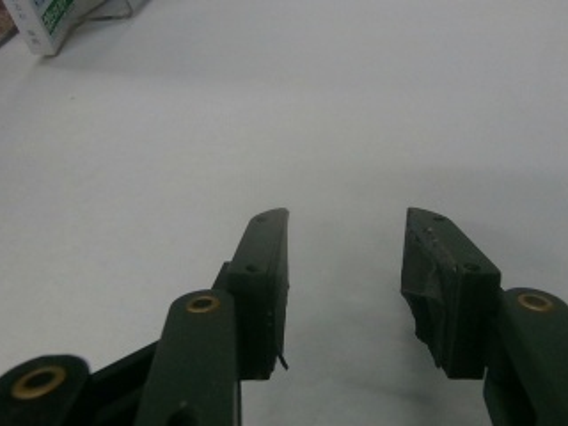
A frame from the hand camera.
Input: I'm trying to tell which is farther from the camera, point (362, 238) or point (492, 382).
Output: point (362, 238)
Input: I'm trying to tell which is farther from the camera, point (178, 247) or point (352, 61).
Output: point (352, 61)
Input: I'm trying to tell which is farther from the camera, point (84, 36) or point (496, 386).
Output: point (84, 36)
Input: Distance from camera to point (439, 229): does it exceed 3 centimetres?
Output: yes
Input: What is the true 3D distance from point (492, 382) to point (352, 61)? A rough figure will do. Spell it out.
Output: seventeen centimetres
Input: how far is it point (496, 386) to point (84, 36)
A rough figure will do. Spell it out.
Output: thirty-five centimetres
